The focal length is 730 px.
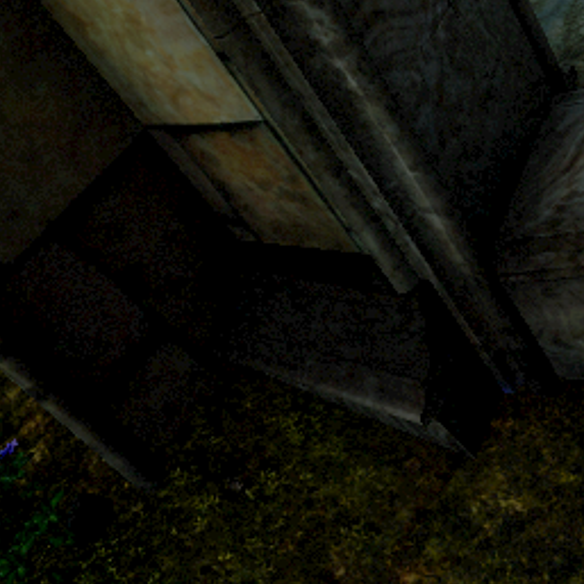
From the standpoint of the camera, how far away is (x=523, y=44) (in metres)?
1.91

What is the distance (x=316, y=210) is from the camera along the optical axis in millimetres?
2039

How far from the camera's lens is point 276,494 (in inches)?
89.2

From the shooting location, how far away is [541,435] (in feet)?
6.56

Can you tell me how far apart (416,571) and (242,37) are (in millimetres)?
1404

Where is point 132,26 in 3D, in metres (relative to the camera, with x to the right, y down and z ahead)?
(-0.38, -0.66, 1.83)

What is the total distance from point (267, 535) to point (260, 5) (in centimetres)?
148

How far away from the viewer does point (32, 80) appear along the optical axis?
206 cm

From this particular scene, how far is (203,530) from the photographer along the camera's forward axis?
89.7 inches

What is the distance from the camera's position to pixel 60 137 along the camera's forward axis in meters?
2.13

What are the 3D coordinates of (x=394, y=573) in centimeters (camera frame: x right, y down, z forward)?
(28, 74, 196)

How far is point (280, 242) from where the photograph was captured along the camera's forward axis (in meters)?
2.36

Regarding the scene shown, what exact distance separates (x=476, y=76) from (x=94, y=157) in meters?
1.13

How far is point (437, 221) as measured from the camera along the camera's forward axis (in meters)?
1.66

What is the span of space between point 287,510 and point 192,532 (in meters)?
0.30

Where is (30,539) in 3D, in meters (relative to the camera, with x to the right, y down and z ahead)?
(-0.77, 0.74, 2.37)

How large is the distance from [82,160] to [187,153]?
0.29m
